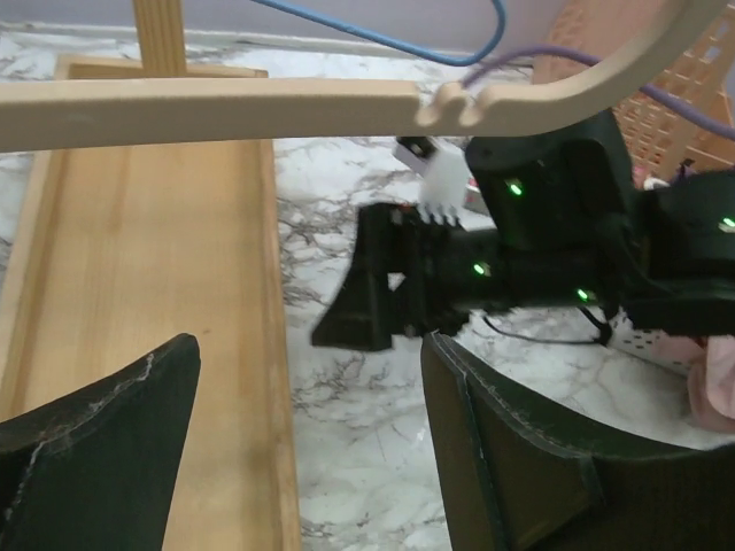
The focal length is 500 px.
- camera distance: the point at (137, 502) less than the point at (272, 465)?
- yes
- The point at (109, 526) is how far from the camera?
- 8.4 cm
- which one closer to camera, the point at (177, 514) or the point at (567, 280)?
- the point at (567, 280)
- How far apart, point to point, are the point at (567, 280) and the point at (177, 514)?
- 34.3 cm
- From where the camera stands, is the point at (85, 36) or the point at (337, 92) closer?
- the point at (337, 92)
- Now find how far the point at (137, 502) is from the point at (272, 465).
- 34.6 cm
